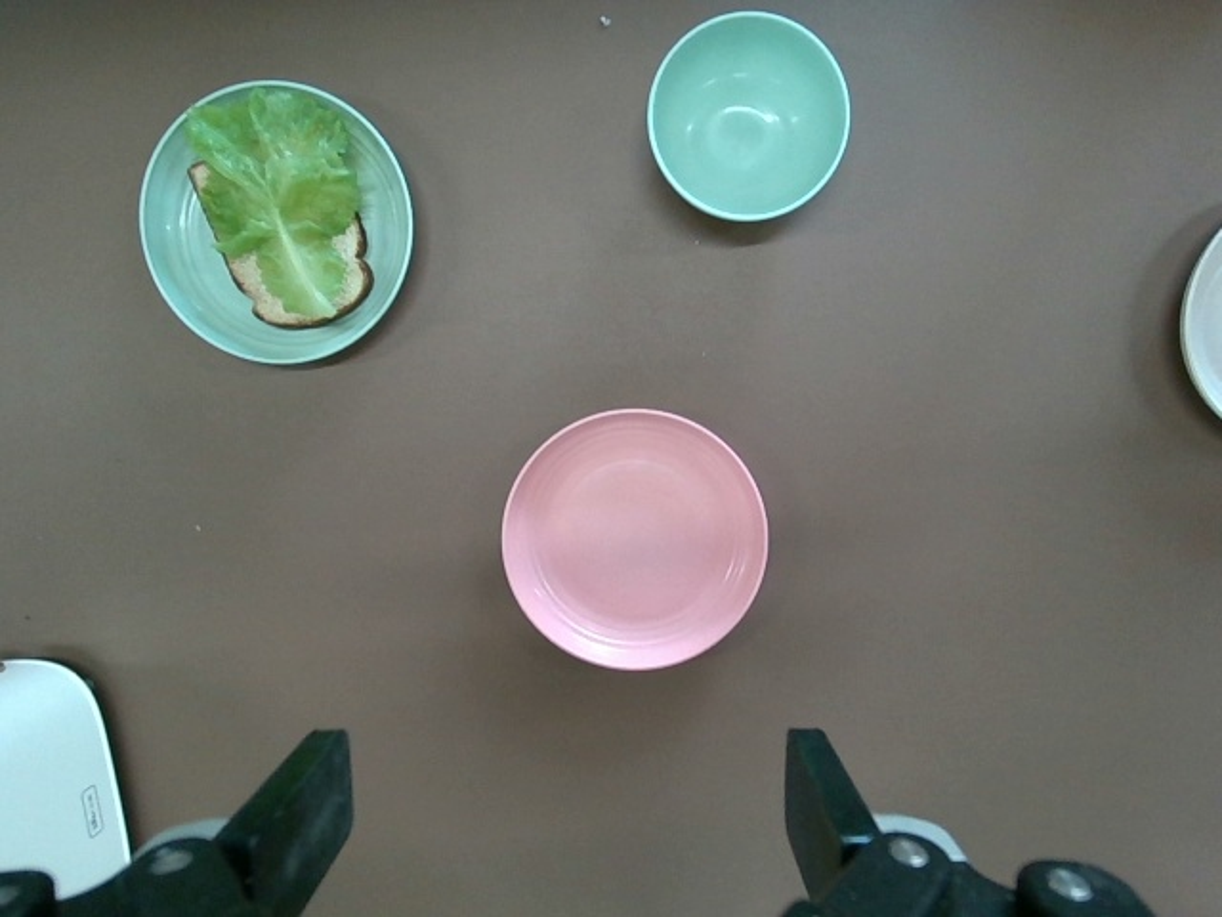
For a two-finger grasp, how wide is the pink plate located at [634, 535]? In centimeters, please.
Approximately 19.6 cm
